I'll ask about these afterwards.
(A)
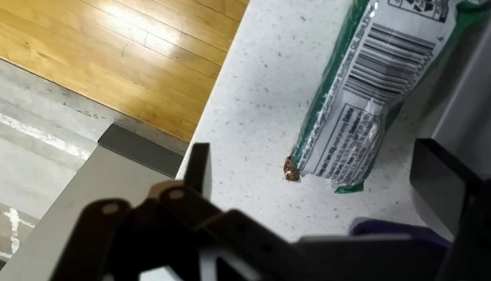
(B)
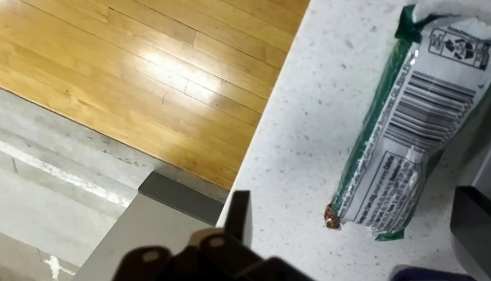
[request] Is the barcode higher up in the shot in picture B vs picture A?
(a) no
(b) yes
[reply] a
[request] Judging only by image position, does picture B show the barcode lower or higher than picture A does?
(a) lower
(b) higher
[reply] a
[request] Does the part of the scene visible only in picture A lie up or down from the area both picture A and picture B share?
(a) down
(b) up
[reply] a
